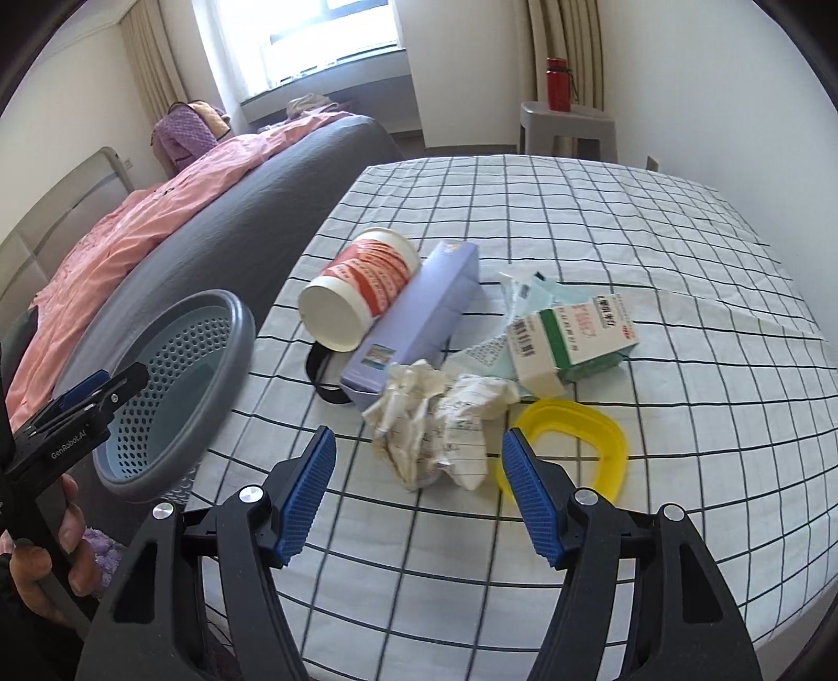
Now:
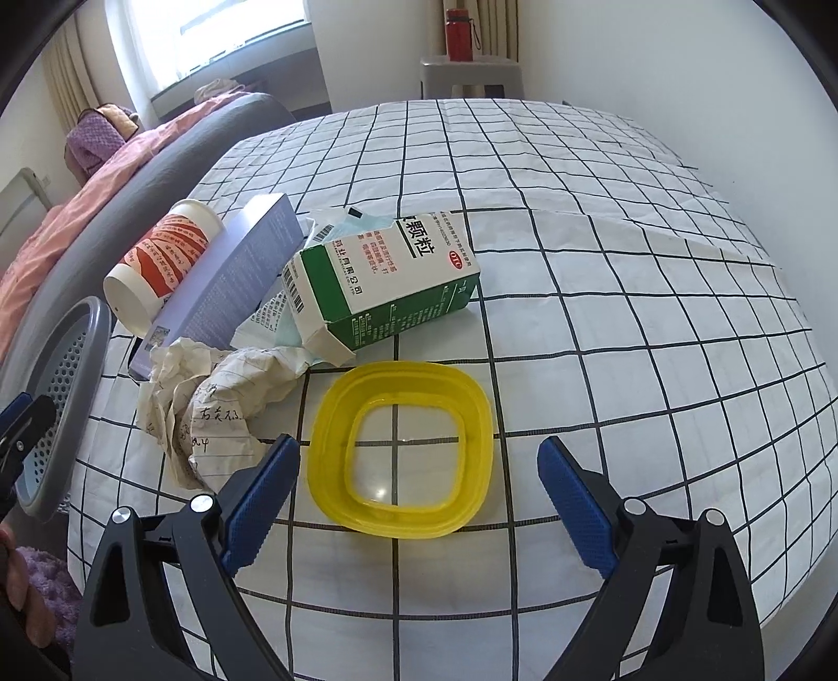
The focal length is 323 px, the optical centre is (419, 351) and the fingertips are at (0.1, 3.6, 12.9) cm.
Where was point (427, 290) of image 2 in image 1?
[611, 353]
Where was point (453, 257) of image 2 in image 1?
[625, 330]
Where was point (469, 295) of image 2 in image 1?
[623, 357]
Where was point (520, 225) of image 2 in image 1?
[650, 302]
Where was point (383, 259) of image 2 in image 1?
[588, 327]
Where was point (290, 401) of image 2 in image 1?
[497, 420]
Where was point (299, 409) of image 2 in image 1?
[504, 427]
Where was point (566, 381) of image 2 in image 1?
[681, 423]
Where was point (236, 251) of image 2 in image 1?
[447, 290]
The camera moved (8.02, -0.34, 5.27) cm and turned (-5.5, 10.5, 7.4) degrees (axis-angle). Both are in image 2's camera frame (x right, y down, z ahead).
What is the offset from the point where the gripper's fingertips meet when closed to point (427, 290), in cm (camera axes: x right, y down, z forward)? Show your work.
Same point in image 1: (611, 353)
Lens distortion: too large to triangulate
Depth by eye ≈ 13.9 cm
Right of the camera = (x - centre x) · depth / focal length = (427 - 419) · 13.9 / 323 = 0.3 cm
Down from the camera = (y - centre y) · depth / focal length = (290 - 351) · 13.9 / 323 = -2.6 cm
From the fingertips = (right, down, depth) - fingertips = (0.3, -2.6, 13.9) - (0.1, 3.6, 12.9) = (0.2, -6.2, 1.0) cm
Between the fingers? no
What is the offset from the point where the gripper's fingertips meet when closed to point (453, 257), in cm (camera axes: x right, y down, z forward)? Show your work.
Same point in image 1: (625, 330)
Lens distortion: too large to triangulate
Depth by eye ≈ 14.5 cm
Right of the camera = (x - centre x) · depth / focal length = (453 - 419) · 14.5 / 323 = 1.5 cm
Down from the camera = (y - centre y) · depth / focal length = (257 - 351) · 14.5 / 323 = -4.2 cm
From the fingertips = (right, down, depth) - fingertips = (1.5, -4.2, 14.5) - (0.1, 3.6, 12.9) = (1.4, -7.8, 1.6) cm
Between the fingers? no
